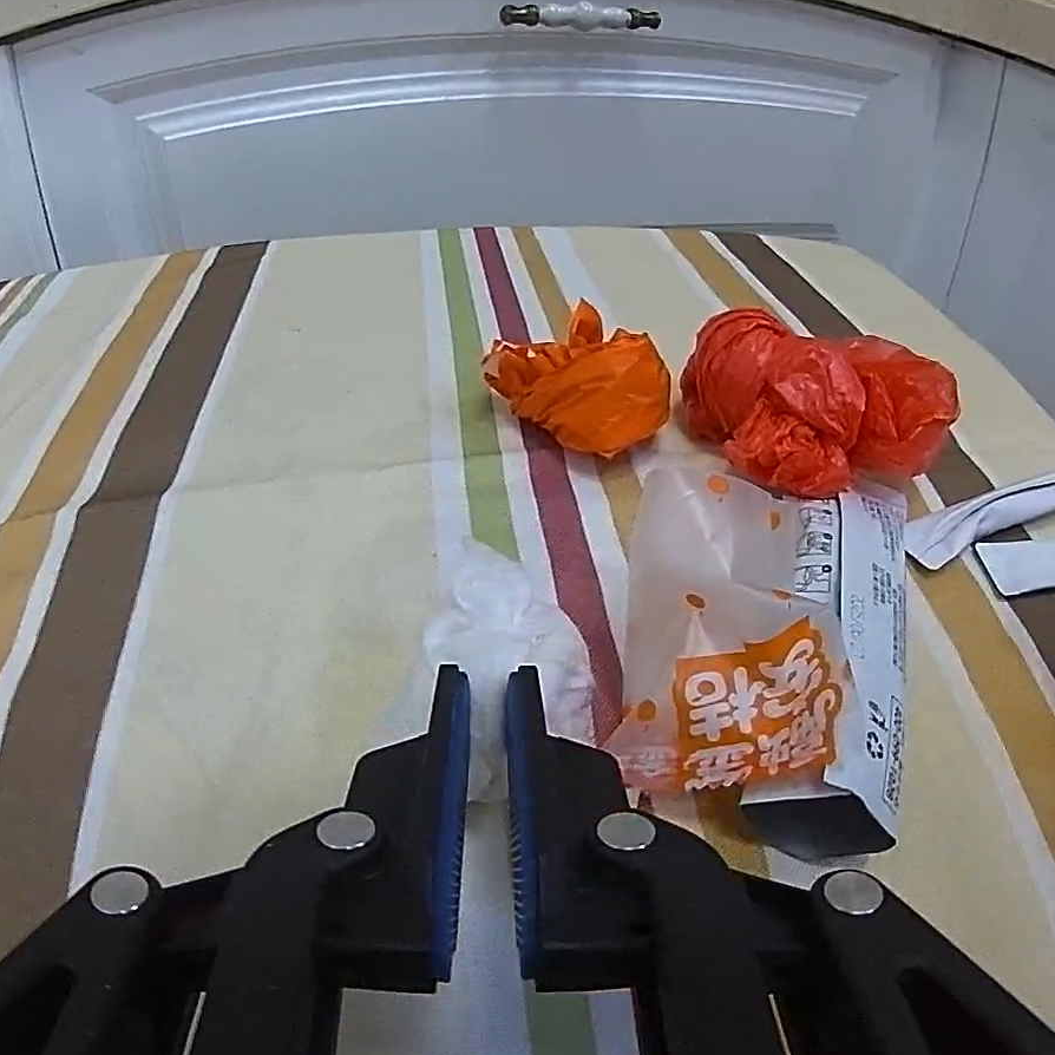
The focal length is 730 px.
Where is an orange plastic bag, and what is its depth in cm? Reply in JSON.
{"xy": [590, 390], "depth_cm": 21.3}
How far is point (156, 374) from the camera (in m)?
0.276
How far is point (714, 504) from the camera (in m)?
0.145
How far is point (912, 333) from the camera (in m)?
0.309
